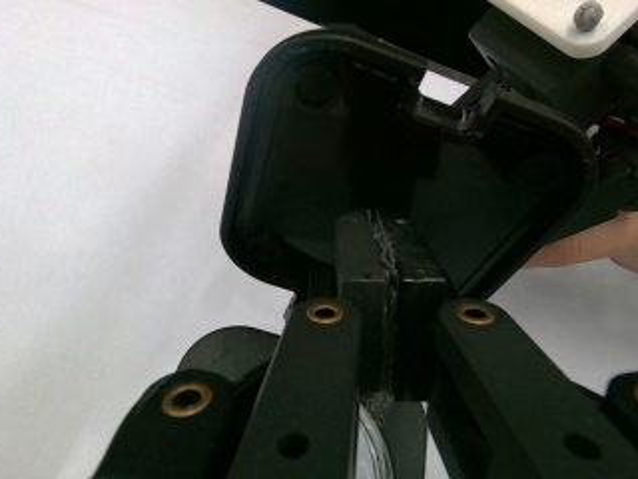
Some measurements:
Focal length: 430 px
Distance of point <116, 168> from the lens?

Its depth is about 23.8 cm.

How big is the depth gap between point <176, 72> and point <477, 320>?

21.2 cm behind.

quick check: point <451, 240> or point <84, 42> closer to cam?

Point <451, 240> is closer to the camera.

